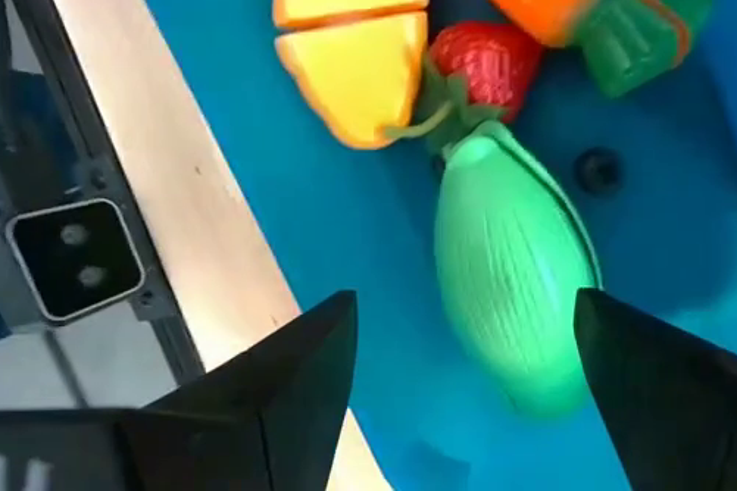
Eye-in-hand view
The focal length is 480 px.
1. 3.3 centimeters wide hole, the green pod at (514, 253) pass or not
No.
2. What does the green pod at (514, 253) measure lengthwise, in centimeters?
8.2 centimeters.
